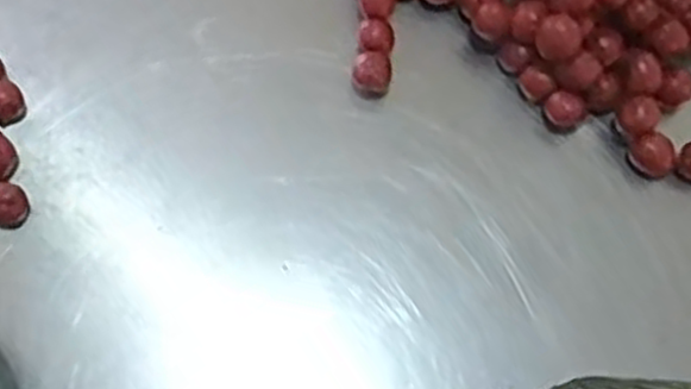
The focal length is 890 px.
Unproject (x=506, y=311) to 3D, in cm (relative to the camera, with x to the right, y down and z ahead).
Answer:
(13.0, 9.6, 73.3)

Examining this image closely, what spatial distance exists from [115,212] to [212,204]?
82 millimetres

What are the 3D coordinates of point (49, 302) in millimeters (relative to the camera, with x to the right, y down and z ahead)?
(-243, 89, 705)

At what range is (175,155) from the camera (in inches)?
29.74

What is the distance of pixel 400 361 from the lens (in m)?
0.709

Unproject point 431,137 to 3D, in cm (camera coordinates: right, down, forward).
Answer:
(7.3, -4.8, 78.6)

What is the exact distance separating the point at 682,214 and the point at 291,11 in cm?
38.1

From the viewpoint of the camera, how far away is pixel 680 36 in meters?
0.765

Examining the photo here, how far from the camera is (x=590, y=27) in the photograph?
77.2 cm

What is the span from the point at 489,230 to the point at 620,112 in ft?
0.487

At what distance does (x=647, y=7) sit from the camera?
77.3cm

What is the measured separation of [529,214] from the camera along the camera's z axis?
76.7cm

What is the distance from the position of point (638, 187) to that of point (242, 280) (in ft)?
1.124

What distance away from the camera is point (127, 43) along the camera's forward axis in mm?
788

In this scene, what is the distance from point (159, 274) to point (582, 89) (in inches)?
15.09

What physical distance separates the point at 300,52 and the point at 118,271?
25.3 cm

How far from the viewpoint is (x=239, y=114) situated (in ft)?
2.508

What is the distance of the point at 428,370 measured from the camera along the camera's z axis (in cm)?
70.7
